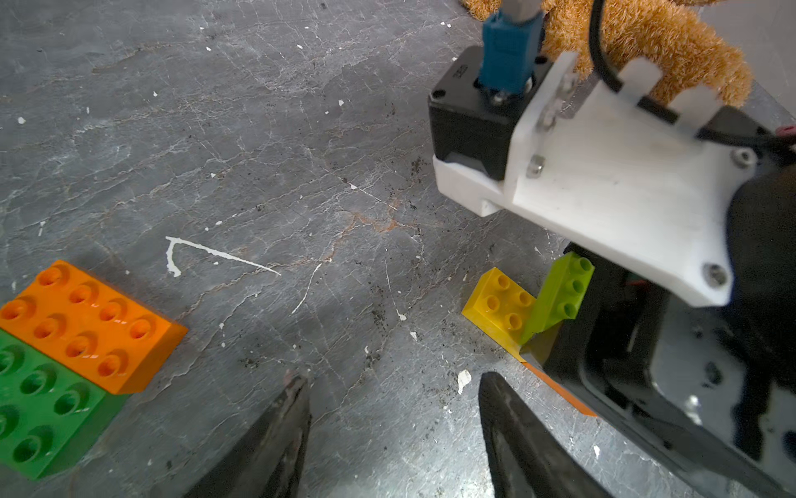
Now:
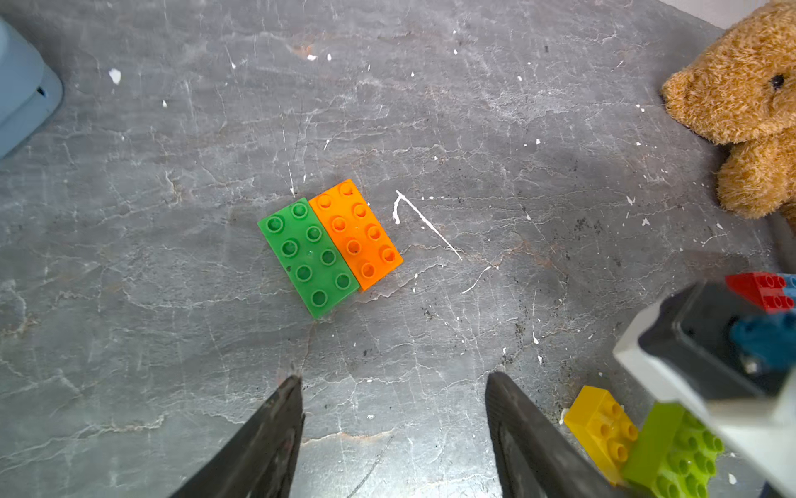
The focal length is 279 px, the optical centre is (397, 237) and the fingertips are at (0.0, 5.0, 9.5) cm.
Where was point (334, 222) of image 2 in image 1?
[40, 328]
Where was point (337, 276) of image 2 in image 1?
[54, 402]
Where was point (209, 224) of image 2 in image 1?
out of view
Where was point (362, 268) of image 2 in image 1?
[98, 367]
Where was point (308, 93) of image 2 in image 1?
out of view
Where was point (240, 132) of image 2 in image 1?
out of view
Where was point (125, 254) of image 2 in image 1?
out of view
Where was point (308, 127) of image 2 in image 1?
[6, 219]
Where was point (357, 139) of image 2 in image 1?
[90, 201]
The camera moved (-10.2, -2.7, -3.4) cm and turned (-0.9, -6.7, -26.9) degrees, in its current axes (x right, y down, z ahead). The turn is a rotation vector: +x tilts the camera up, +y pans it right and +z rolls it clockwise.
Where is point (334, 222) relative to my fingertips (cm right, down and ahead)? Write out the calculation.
Same point in image 1: (40, 328)
Lens distortion: small
Without the rotation = (40, 328) rotated by (0.9, 6.7, 26.9) degrees = (114, 170)
Disparity in x = 114 - 334 = -220 px
Pixels from centre = 114 - 397 = -283 px
Depth = (focal length × move right - pixels from centre × move ahead) / disparity = (279 × (-10.2) - (-283) × (-3.4)) / (-220) = (-2845.8 - 962.2) / (-220) = -3808 / (-220) = 17.3 cm
Right of the camera = (x - centre x) × depth / focal length = (334 - 397) × 17.3 / 279 = -3.9 cm
Down from the camera = (y - centre y) × depth / focal length = (222 - 237) × 17.3 / 279 = -0.9 cm
Offset = (right, down, depth) - fingertips = (-3.9, -0.9, 17.3) - (0.0, 5.0, 9.5) = (-3.9, -5.9, 7.8) cm
Would the fingertips close on that exact spot? no
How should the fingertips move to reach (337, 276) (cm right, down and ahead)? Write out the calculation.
Same point in image 1: (54, 402)
Lens distortion: small
Without the rotation = (54, 402) rotated by (0.9, 6.7, 26.9) degrees = (97, 233)
Disparity in x = 97 - 337 = -240 px
Pixels from centre = 97 - 397 = -300 px
Depth = (focal length × move right - pixels from centre × move ahead) / disparity = (279 × (-10.2) - (-300) × (-3.4)) / (-240) = (-2845.8 - 1020) / (-240) = -3865.8 / (-240) = 16.1 cm
Right of the camera ≈ -3.4 cm
Down from the camera ≈ 2.1 cm
Offset = (right, down, depth) - fingertips = (-3.4, 2.1, 16.1) - (0.0, 5.0, 9.5) = (-3.4, -2.9, 6.6) cm
Would the fingertips close on that exact spot? no
